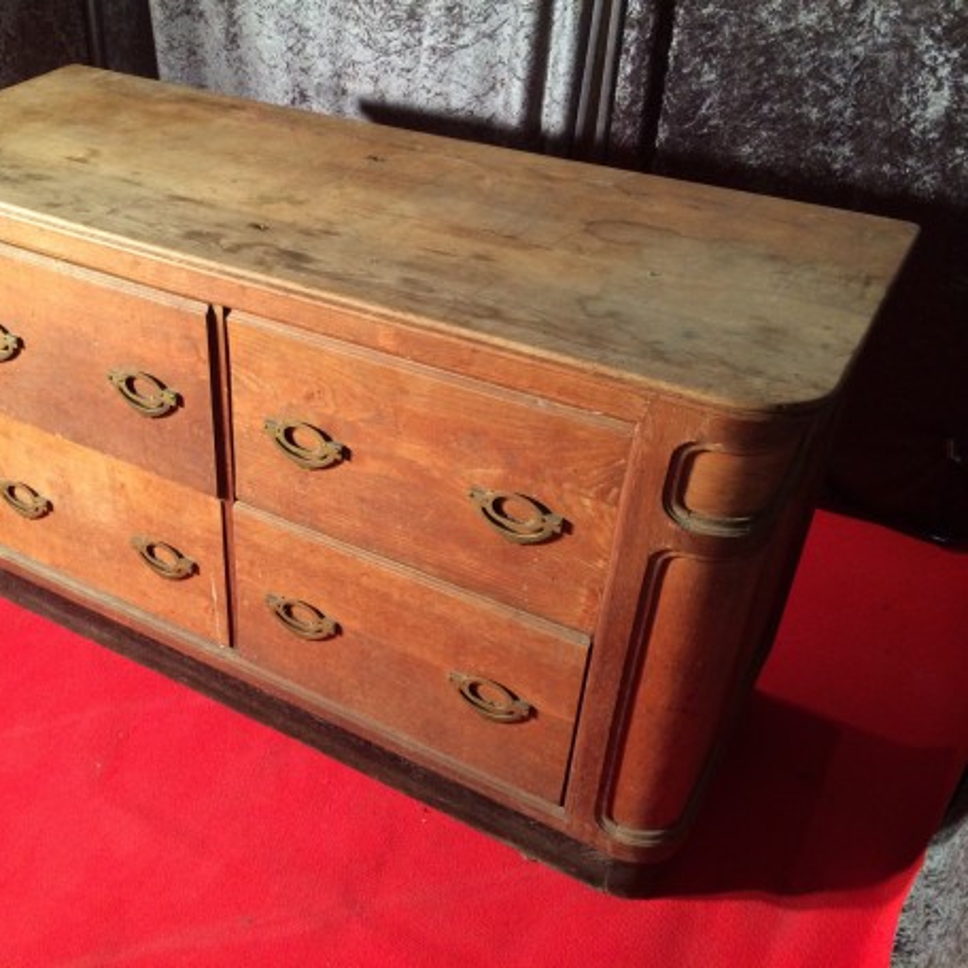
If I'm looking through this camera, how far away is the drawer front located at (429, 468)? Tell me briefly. About 5.9 feet.
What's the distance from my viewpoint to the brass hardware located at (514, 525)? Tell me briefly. 5.9 feet.
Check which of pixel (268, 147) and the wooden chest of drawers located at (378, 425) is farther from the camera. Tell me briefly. I think pixel (268, 147).
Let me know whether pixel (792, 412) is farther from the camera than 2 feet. Yes.
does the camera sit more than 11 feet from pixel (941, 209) No.
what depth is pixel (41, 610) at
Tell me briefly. Close to 7.9 feet.
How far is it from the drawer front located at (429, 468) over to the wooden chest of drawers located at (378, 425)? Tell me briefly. Around 0.2 feet.
